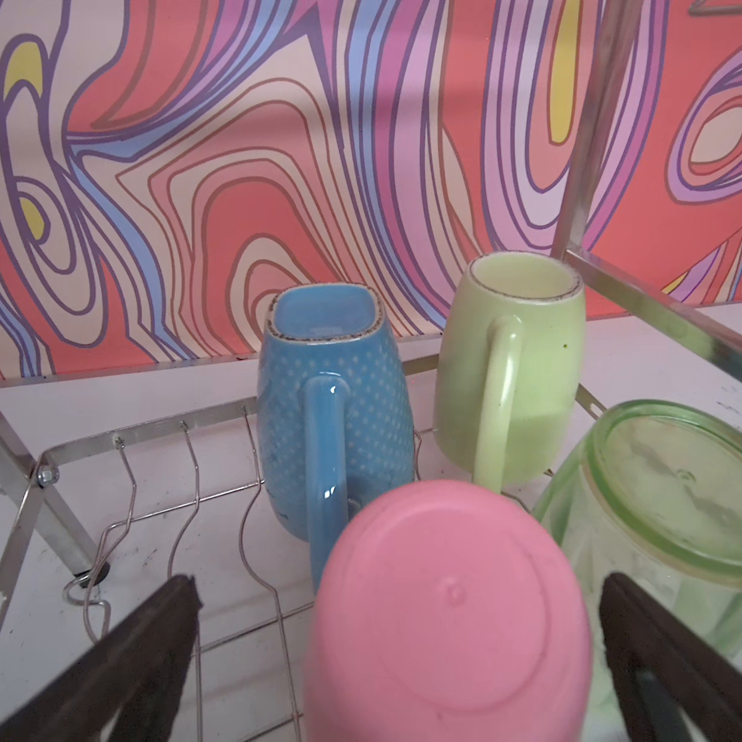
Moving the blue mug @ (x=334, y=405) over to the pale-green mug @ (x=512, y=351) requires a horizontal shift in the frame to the right.
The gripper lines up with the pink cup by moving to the right.
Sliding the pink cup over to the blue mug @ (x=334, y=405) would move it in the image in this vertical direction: up.
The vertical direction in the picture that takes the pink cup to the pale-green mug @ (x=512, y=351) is up.
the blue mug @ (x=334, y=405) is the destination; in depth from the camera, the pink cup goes farther
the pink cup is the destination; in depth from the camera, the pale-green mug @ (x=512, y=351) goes closer
